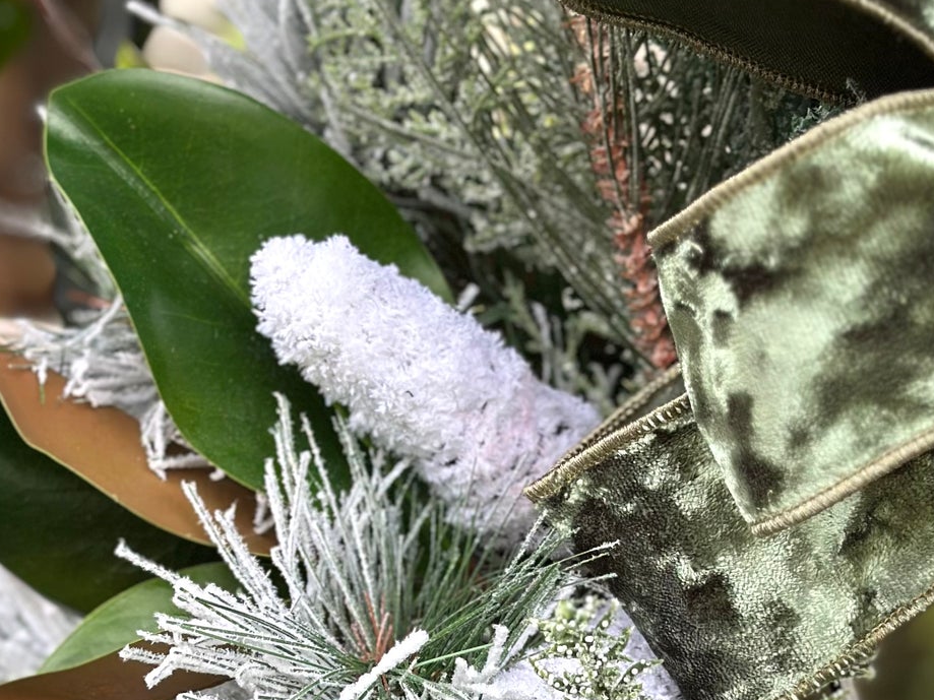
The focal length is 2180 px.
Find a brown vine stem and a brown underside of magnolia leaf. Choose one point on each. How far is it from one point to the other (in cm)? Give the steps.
Brown vine stem: at (620, 196), depth ≈ 51.1 cm
Brown underside of magnolia leaf: at (108, 444), depth ≈ 52.4 cm
Difference across the image ≈ 13.5 cm
Depth difference = 52.4 - 51.1 = 1.3 cm
Total distance = √(difference across the image² + depth difference²) = √(13.5² + 1.3²) = 13.6 cm
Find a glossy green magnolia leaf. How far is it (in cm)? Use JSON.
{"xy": [207, 233], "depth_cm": 50.4}
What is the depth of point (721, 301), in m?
0.414
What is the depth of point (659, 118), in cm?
51.9
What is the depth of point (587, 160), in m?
0.523
